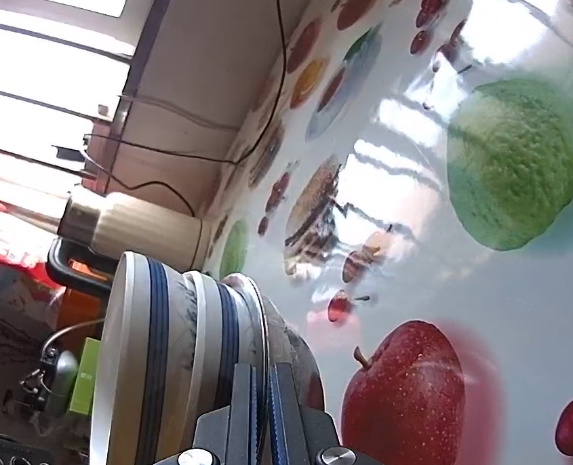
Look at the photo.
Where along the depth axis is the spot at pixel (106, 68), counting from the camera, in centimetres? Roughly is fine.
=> roughly 67 centimetres
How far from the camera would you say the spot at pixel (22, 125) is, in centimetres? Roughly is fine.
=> roughly 75 centimetres
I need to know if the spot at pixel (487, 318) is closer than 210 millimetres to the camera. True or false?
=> true
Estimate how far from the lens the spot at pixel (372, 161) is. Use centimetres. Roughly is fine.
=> roughly 27 centimetres
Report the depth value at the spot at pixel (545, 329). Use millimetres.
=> roughly 119 millimetres
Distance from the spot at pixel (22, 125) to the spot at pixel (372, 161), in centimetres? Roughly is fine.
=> roughly 81 centimetres
